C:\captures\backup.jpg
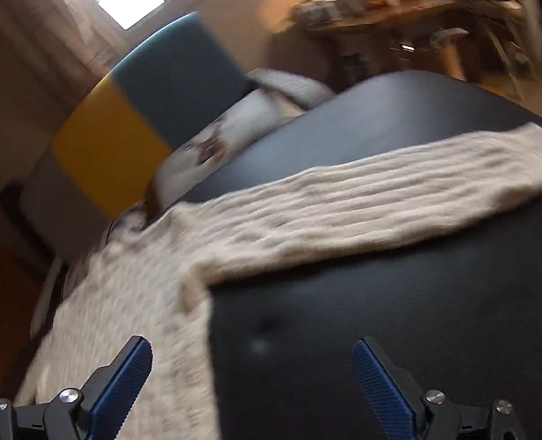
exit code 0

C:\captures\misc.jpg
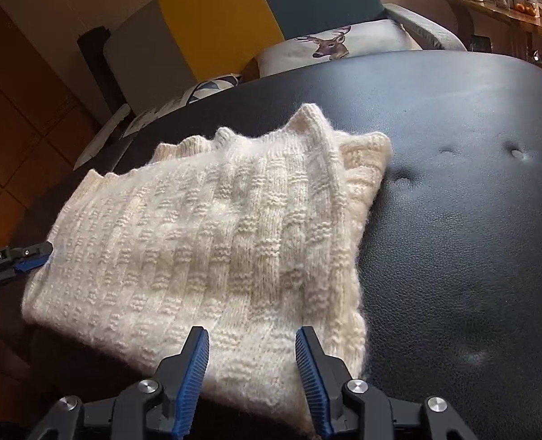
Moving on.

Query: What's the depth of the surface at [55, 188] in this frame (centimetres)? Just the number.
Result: 77.5
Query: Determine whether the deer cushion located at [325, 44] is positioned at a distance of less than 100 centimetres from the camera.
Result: Yes
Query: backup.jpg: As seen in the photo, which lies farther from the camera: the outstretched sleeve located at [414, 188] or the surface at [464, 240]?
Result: outstretched sleeve located at [414, 188]
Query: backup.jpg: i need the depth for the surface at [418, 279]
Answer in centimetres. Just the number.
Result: 18.2
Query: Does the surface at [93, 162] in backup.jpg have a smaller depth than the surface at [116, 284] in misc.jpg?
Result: No
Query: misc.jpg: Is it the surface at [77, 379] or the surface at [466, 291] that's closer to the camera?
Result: surface at [466, 291]
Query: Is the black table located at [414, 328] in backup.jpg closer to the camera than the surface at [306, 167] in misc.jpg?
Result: Yes
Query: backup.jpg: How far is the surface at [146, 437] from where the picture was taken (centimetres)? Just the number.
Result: 18.0
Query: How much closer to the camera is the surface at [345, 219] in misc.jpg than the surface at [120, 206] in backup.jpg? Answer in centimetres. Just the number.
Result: 84.9
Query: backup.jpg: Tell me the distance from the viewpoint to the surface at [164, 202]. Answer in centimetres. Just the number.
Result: 82.0
